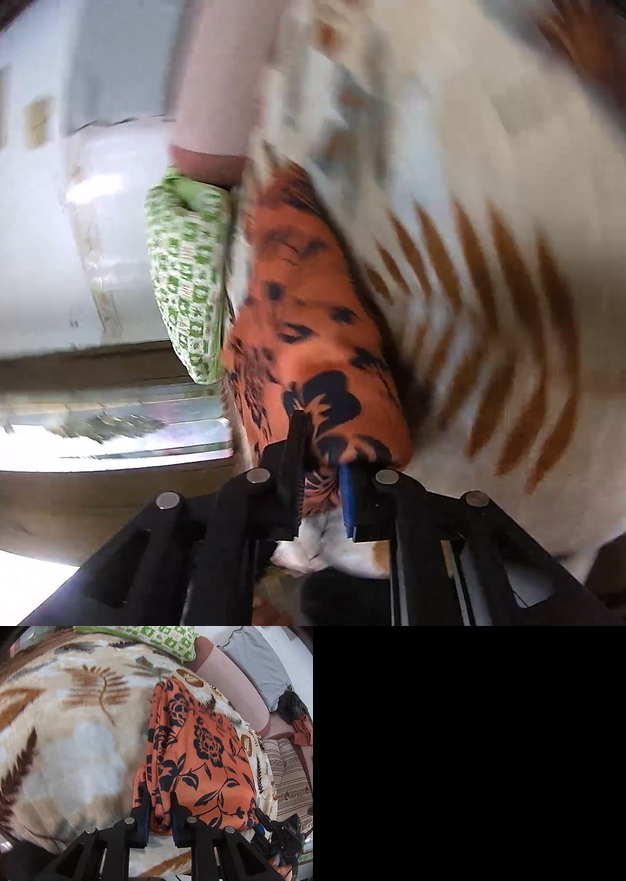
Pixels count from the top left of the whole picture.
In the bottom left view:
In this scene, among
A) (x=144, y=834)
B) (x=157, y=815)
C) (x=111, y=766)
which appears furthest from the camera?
(x=111, y=766)

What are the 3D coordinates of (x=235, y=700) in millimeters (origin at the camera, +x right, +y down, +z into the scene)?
(452, -316, 582)

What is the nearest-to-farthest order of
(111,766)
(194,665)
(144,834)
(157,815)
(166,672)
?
(144,834) < (157,815) < (111,766) < (166,672) < (194,665)

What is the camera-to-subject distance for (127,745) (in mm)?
156

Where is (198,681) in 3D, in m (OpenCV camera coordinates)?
(0.177, -0.310, 0.451)

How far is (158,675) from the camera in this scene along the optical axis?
0.969 ft

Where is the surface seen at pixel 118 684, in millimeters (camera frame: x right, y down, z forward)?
(-70, -131, 203)

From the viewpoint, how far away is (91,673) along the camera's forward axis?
183mm

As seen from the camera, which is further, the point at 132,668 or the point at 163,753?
the point at 132,668

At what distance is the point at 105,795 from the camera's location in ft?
0.386

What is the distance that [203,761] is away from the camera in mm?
159

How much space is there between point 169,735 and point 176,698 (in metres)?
0.070

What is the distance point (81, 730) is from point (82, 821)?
10.0 centimetres

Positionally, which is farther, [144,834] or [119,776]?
[119,776]

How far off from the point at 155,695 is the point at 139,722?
54mm

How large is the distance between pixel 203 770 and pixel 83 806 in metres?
0.147

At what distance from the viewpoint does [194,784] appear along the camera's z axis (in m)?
0.138

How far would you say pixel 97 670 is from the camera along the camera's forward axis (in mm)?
195

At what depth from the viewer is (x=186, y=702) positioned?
0.194 meters

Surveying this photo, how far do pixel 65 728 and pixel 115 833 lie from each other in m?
0.128

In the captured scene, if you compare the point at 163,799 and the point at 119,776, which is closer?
the point at 163,799

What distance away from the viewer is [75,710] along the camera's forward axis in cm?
13.4

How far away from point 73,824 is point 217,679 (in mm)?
747
